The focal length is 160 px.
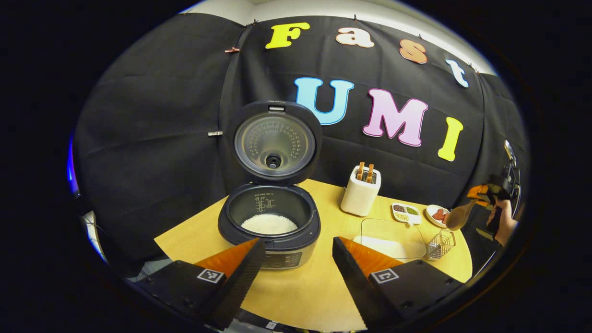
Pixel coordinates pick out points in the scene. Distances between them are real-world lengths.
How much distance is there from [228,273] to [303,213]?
0.314 metres

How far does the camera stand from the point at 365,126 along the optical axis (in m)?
0.719

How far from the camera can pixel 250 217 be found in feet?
1.355

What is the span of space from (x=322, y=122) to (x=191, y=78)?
82.7 cm

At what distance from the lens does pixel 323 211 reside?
0.573m

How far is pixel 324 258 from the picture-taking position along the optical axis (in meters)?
0.345

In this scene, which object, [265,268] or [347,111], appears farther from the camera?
[347,111]

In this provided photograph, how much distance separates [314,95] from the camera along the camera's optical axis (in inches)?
29.67

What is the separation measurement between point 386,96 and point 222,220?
0.913 meters

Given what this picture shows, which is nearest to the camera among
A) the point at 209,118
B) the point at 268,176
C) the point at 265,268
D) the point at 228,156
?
the point at 265,268

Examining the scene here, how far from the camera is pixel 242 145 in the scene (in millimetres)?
372

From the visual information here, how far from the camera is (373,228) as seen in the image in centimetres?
46.2

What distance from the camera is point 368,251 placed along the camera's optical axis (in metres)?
0.102

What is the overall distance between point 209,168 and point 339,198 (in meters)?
0.827

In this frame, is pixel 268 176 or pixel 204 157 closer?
pixel 268 176

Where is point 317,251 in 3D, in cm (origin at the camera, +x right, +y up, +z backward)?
(6.0, -27.4, -37.3)

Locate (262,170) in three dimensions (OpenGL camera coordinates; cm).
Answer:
(-9.3, -1.1, -42.2)

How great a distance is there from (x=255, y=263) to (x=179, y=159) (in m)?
0.866

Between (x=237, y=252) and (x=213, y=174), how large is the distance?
987mm

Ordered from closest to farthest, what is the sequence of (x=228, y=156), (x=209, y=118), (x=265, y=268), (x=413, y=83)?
1. (x=265, y=268)
2. (x=413, y=83)
3. (x=209, y=118)
4. (x=228, y=156)

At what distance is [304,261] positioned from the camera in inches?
11.15

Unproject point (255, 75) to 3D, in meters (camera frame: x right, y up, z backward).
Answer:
(-0.261, 0.665, -0.795)

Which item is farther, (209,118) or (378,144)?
(209,118)
